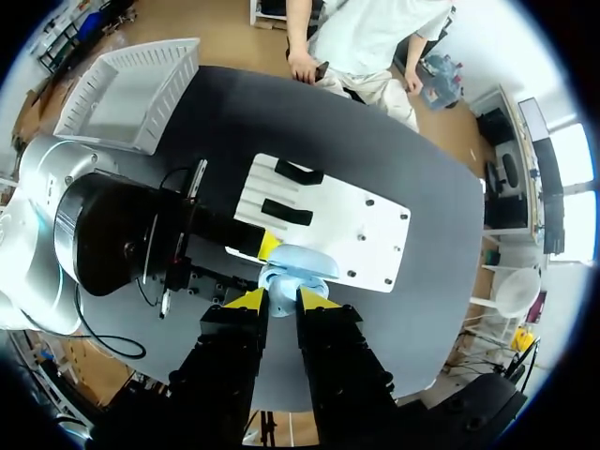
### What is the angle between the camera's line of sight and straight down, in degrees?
12

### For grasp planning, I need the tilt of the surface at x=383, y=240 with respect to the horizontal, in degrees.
0

